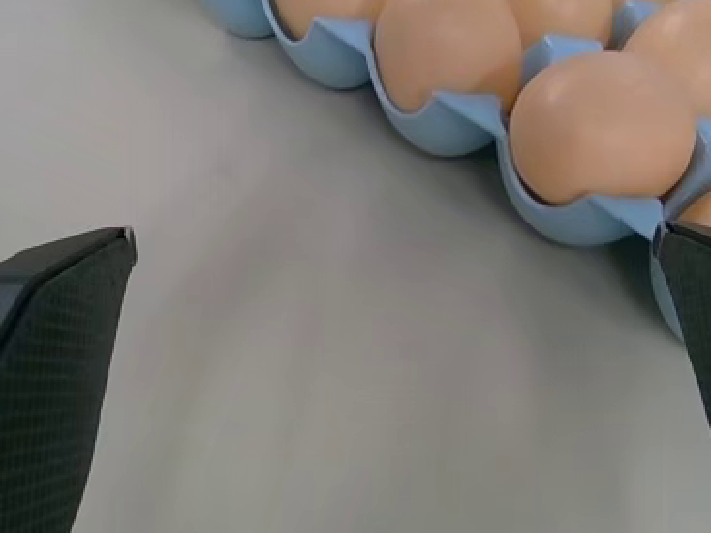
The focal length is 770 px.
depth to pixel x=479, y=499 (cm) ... 15.2
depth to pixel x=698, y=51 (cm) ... 20.8
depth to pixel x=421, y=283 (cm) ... 19.2
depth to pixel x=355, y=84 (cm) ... 24.3
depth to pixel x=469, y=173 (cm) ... 23.0
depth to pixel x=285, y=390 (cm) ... 16.4
